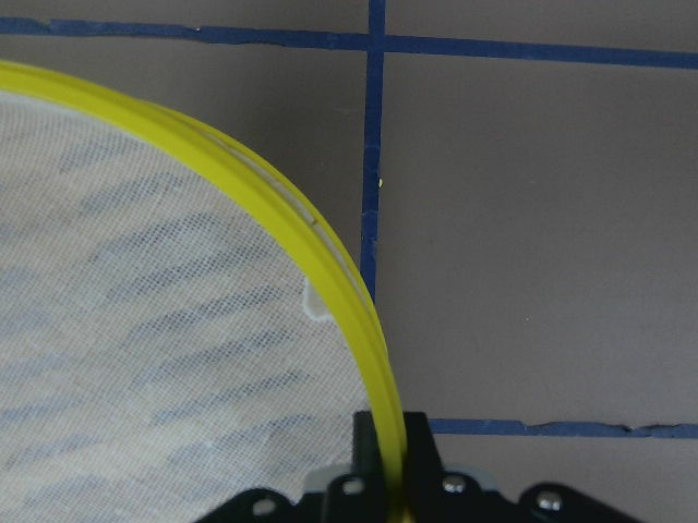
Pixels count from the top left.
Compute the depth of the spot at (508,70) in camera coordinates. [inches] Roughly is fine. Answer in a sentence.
The spot at (508,70) has a depth from the camera of 12 inches.
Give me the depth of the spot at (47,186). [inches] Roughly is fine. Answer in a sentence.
From where the picture was taken, the spot at (47,186) is about 6 inches away.
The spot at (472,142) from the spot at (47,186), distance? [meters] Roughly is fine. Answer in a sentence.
The spot at (472,142) and the spot at (47,186) sit about 0.24 meters from each other.
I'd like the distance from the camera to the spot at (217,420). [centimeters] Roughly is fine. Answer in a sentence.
The z-distance from the camera to the spot at (217,420) is 17 centimeters.
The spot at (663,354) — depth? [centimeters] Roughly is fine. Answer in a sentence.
Seen from the camera, the spot at (663,354) lies at a depth of 33 centimeters.
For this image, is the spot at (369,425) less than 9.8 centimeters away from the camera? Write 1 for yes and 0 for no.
0
